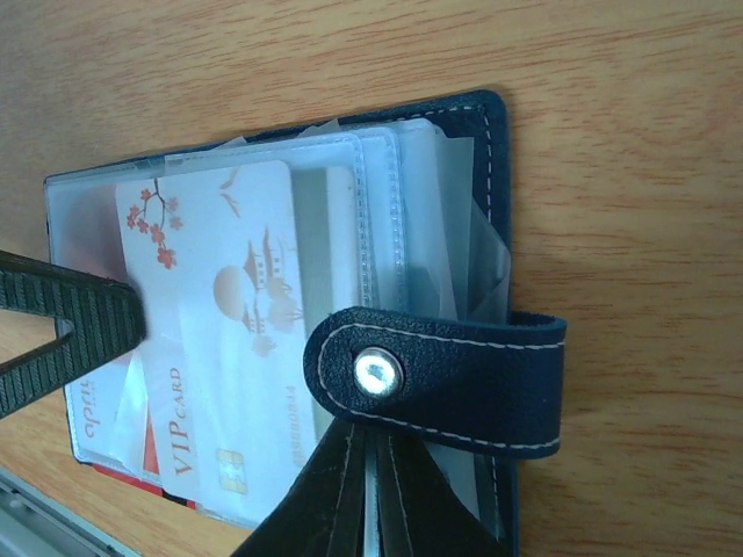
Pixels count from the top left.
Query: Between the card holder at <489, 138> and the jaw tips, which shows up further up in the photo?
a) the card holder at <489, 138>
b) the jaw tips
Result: a)
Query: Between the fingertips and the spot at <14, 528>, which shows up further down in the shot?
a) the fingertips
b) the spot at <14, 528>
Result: b)
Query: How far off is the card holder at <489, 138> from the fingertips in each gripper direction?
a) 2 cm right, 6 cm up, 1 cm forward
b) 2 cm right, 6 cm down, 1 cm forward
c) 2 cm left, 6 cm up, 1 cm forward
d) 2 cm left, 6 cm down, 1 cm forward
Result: a)
